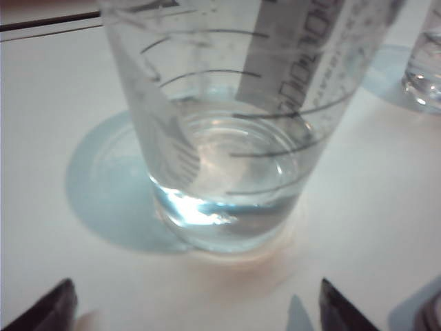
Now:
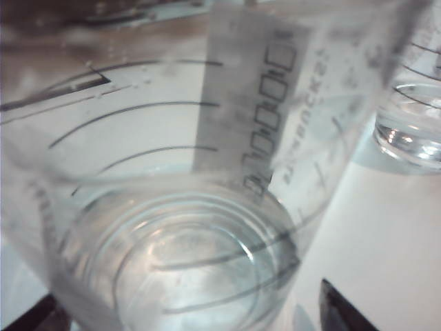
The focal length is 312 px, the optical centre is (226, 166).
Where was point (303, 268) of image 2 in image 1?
[312, 168]
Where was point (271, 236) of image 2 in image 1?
[295, 147]
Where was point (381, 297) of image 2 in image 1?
[366, 195]
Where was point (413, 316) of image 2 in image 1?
[387, 210]
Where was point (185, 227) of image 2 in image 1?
[228, 129]
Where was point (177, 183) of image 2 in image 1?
[226, 99]
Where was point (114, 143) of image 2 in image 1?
[179, 62]
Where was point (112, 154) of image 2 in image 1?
[177, 70]
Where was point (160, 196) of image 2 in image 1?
[212, 106]
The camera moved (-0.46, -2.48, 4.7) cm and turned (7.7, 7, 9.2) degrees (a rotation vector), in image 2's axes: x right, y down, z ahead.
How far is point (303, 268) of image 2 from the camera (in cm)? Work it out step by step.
Match in image 1: (312, 168)
Lens distortion: small
Without the rotation = (312, 168) rotated by (-7.7, -7, -9.2) degrees = (275, 199)
Shift in y = 199 − 268 = -69 px
Pixels from centre = 199 − 166 = 33 px
Depth = (focal length × move down − pixels from centre × move ahead) / shift = (312 × (-2.48) − 33 × 4.7) / (-69) = (-773.76 − 155.1) / (-69) = -928.86 / (-69) = 13.5 cm
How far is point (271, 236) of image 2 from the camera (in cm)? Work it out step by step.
Match in image 1: (295, 147)
Lens distortion: small
Without the rotation = (295, 147) rotated by (-7.7, -7, -9.2) degrees = (255, 181)
Shift in y = 181 − 236 = -55 px
Pixels from centre = 181 − 166 = 15 px
Depth = (focal length × move down − pixels from centre × move ahead) / shift = (312 × (-2.48) − 15 × 4.7) / (-55) = (-773.76 − 70.5) / (-55) = -844.26 / (-55) = 15.4 cm
